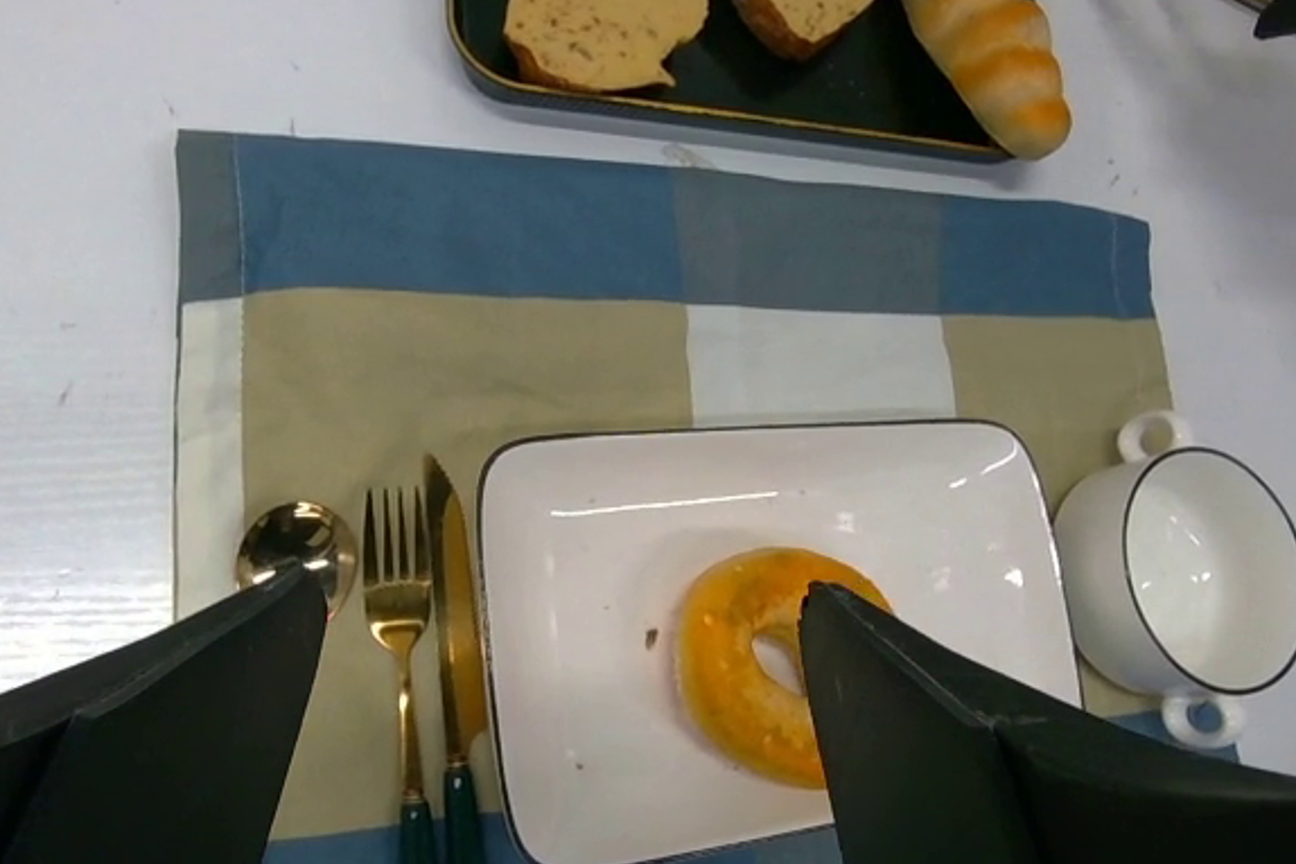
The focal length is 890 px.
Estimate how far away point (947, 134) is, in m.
0.44
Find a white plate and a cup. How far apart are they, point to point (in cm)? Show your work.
White plate: at (599, 524), depth ≈ 34.1 cm
Cup: at (1186, 569), depth ≈ 42.1 cm
Offset in the image plane ≈ 28.3 cm
Depth offset = 42.1 - 34.1 = 8.0 cm
Total distance = √(offset in the image plane² + depth offset²) = √(28.3² + 8.0²) = 29.4 cm
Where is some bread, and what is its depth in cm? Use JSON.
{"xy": [599, 16], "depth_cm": 37.4}
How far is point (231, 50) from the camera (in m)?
0.35
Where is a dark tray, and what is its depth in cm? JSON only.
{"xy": [870, 93], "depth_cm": 43.4}
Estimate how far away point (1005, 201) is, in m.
0.44
